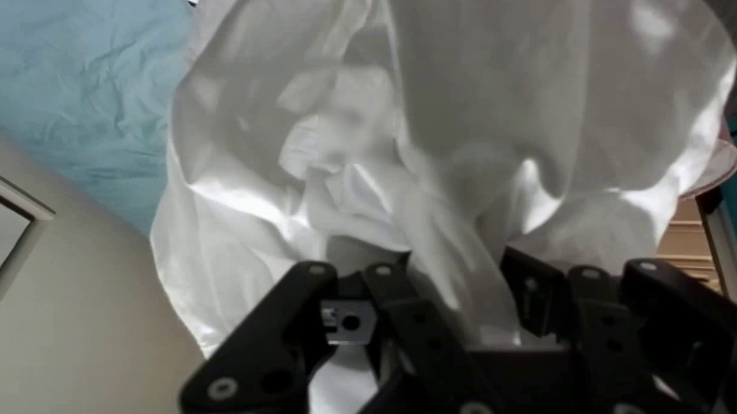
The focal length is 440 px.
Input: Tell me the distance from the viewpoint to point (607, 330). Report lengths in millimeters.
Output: approx. 92 millimetres
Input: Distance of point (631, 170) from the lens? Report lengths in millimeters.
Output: approx. 148 millimetres
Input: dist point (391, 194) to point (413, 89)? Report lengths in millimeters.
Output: approx. 33 millimetres
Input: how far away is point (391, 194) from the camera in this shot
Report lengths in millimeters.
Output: approx. 135 millimetres
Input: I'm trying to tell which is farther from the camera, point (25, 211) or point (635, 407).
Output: point (25, 211)
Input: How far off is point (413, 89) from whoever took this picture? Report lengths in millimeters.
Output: approx. 136 millimetres
